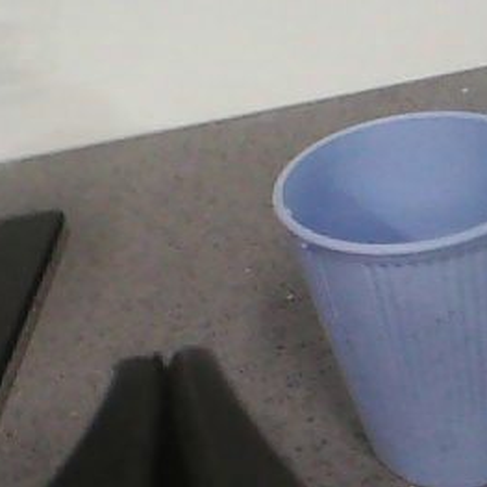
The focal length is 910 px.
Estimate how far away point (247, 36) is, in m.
0.58
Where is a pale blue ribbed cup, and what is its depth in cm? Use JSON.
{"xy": [413, 215], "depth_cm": 31.7}
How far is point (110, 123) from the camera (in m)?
0.62
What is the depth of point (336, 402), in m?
0.35
